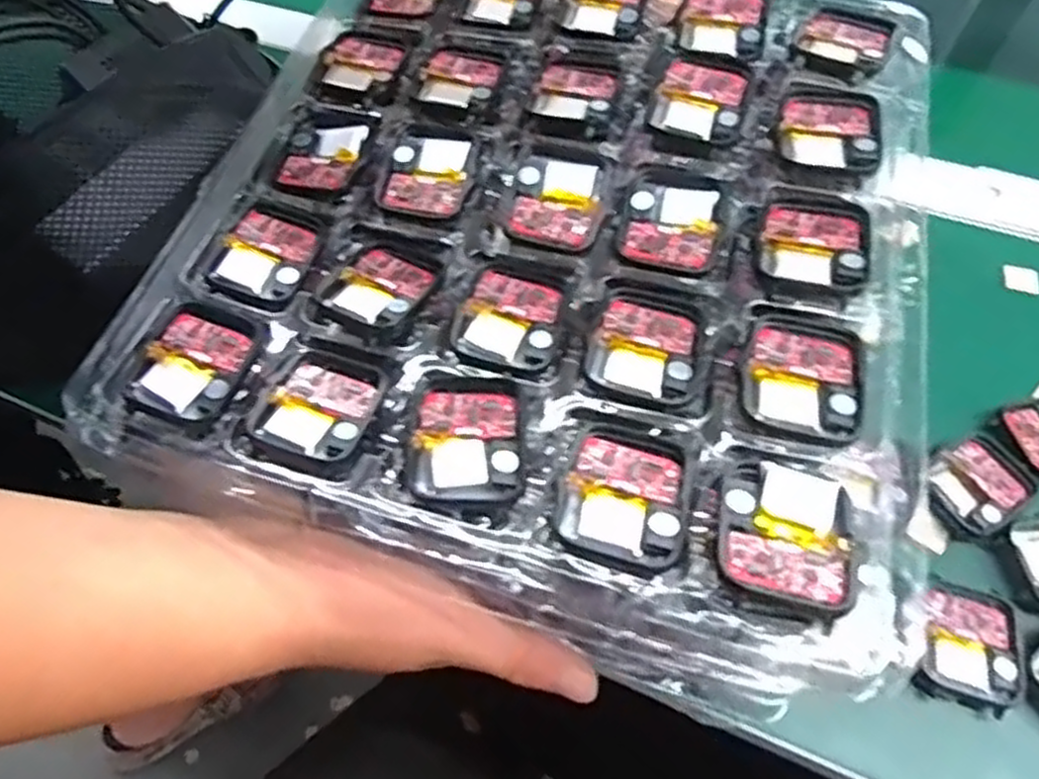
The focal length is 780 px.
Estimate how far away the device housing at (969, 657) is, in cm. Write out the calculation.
Edge pixels: (970, 592), (970, 706)
True size ≈ 4.6 cm
Size in pixels = 706 - 592 = 114 px
Depth = focal length * true size / size in pixels = 780 * 4.6 / 114 = 31.5 cm
